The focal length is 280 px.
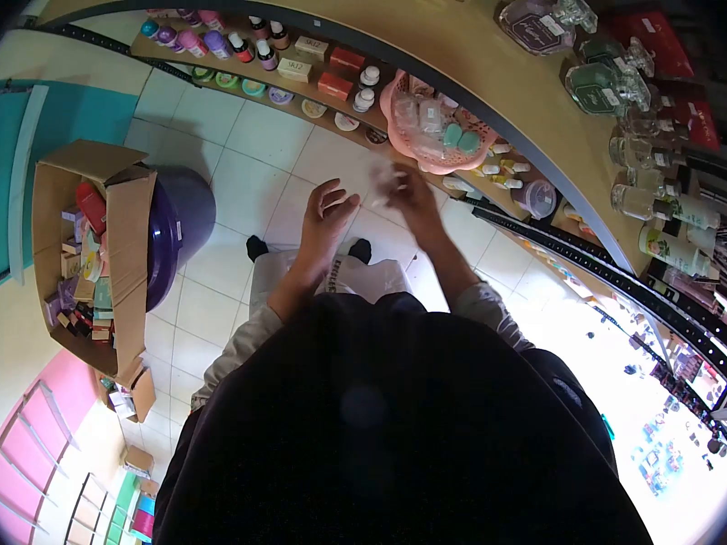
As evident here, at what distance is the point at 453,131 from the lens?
537 millimetres

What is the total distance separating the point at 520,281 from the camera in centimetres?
128.3

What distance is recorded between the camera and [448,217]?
114.9cm

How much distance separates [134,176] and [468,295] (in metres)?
0.69

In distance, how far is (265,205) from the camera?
40.47 inches

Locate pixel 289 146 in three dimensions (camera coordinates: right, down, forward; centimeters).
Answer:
(-27.1, -47.1, 94.1)

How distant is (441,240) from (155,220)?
677 mm

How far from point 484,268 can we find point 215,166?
1.27 meters

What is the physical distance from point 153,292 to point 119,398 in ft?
3.69

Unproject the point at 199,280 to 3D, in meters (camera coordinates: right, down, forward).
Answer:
(-0.713, 0.029, 1.067)

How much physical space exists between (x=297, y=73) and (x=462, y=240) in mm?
978

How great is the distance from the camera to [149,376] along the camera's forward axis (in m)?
1.21

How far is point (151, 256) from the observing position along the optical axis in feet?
1.97

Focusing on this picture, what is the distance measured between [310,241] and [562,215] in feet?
2.60

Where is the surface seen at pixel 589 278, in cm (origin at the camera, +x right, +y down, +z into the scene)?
(94.6, 1.4, 88.7)

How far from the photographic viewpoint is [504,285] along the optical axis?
50.95 inches

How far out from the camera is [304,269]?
34.8cm

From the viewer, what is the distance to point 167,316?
3.793 ft
